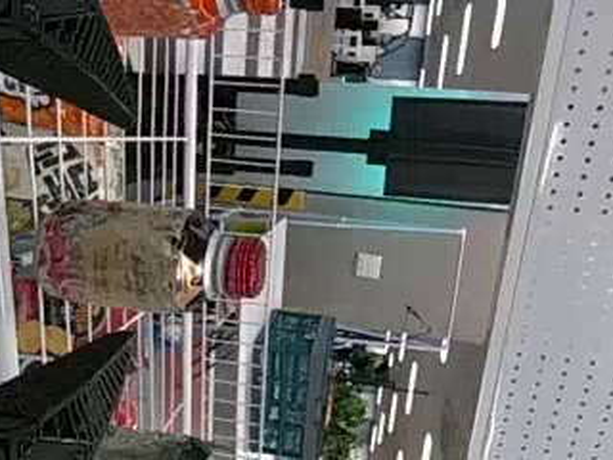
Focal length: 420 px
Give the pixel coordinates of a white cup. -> not in the image
